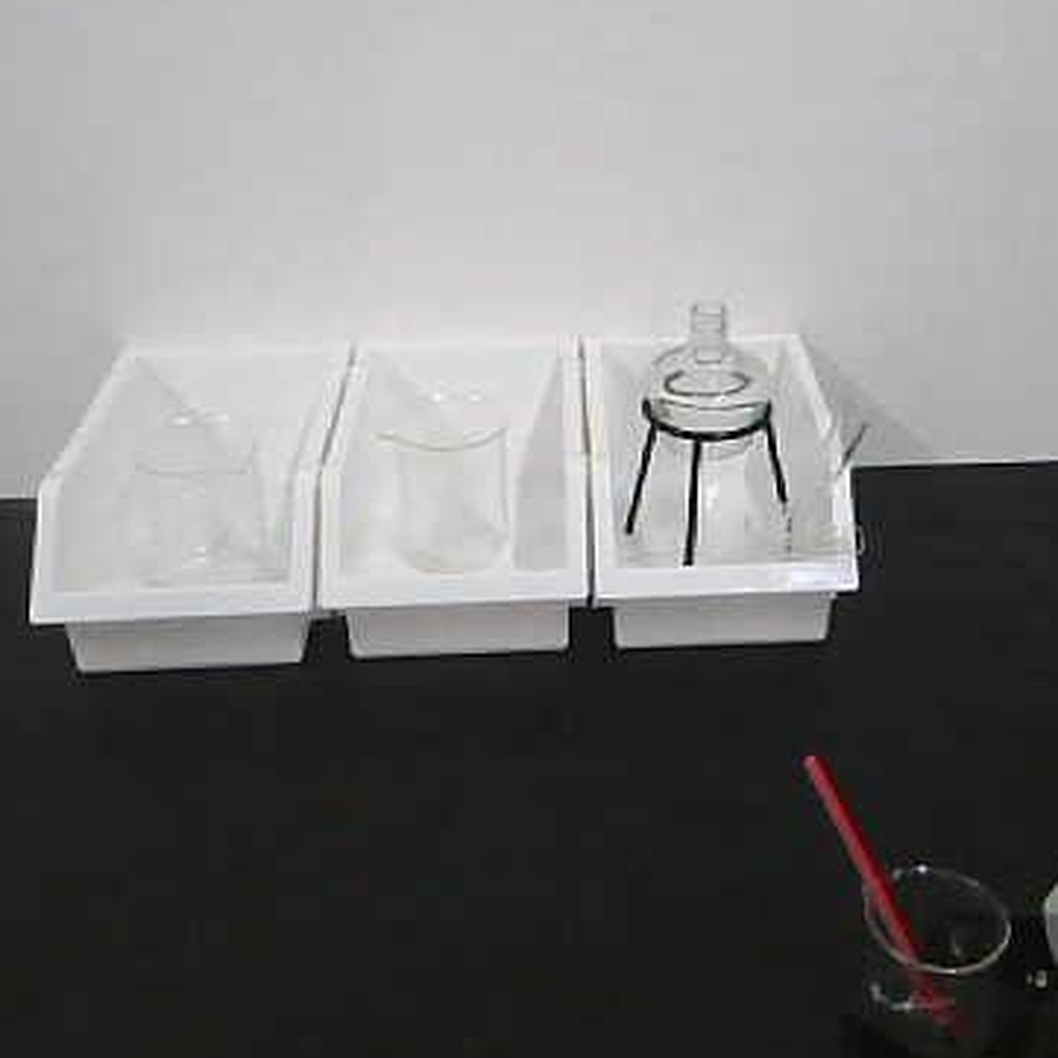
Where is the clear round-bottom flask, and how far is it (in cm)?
(704, 400), 90.2 cm
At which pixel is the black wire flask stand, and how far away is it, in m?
(693, 482), 1.032 m
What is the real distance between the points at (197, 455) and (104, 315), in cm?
11.5
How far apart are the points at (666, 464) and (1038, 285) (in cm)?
29.5
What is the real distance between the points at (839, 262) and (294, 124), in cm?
38.0
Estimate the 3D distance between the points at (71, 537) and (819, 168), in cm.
52.8
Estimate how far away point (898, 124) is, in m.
0.968
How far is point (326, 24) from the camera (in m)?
0.915
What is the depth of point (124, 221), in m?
0.963
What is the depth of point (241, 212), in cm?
96.3
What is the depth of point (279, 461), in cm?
102.0
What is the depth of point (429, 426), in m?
1.015
